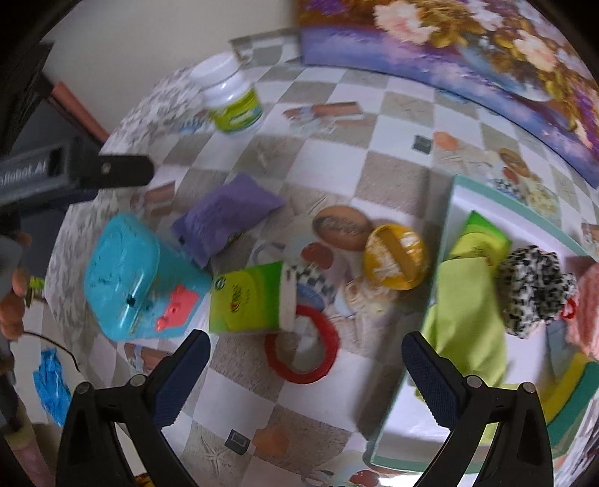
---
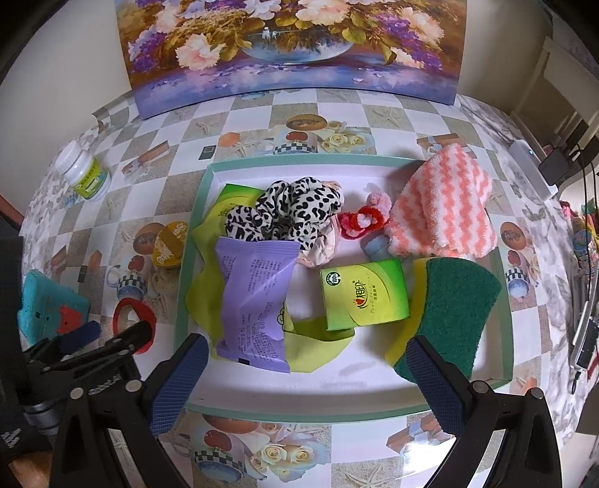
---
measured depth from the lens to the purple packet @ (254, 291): 5.7 inches
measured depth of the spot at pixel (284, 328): 6.6 inches
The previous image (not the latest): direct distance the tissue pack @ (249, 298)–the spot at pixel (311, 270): 2.2 inches
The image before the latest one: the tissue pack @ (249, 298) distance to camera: 5.9 inches
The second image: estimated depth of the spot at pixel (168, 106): 13.2 inches
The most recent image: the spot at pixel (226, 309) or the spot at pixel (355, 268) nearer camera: the spot at pixel (226, 309)
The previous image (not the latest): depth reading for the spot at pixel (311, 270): 7.1 inches
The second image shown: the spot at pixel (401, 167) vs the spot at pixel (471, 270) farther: the spot at pixel (401, 167)
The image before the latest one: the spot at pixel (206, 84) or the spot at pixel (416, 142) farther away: the spot at pixel (416, 142)
